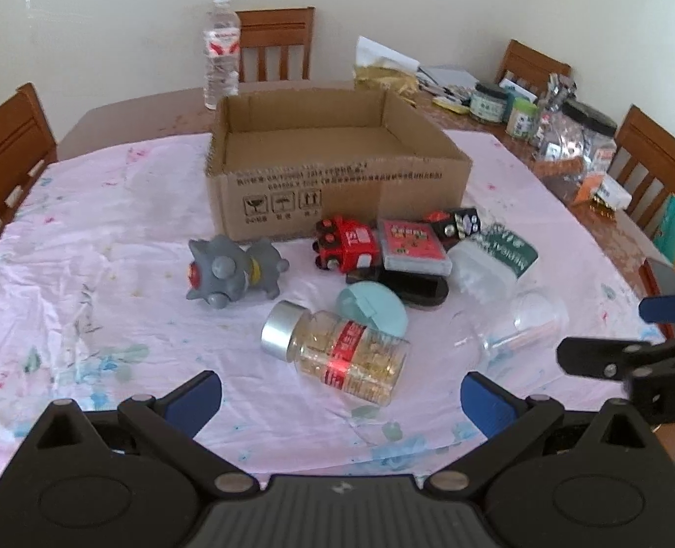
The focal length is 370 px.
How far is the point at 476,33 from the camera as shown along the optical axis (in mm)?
1293

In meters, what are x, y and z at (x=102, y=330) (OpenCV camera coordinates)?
(-0.189, 0.043, 0.249)

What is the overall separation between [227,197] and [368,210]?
0.131 metres

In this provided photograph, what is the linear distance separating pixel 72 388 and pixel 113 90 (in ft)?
4.497

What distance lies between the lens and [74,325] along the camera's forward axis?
24.6 cm

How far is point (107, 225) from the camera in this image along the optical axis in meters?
0.335

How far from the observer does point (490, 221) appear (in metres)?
0.393

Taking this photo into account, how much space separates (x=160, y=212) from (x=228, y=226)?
10.6 cm

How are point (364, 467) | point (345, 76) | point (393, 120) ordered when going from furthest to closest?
point (345, 76) > point (393, 120) > point (364, 467)

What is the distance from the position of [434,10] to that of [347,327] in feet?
5.074

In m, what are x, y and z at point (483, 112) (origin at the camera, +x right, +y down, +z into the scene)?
(0.288, -0.323, 0.635)

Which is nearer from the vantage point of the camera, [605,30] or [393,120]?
[393,120]

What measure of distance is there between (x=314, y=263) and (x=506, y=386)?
19.2 centimetres

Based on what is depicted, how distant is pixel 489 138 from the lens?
0.587 metres

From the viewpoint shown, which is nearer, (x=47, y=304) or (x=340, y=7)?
(x=47, y=304)

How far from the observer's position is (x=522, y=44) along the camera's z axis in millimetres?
1214

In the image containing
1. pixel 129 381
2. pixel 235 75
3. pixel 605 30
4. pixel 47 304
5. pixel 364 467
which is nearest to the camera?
pixel 364 467

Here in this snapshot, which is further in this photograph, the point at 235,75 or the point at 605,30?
the point at 605,30

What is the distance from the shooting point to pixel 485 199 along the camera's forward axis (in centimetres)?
42.9

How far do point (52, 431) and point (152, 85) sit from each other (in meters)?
1.470

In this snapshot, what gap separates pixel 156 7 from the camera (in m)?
0.934

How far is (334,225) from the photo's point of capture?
1.059 feet

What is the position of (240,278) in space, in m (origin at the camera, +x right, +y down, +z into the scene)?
(-0.069, 0.003, 0.256)
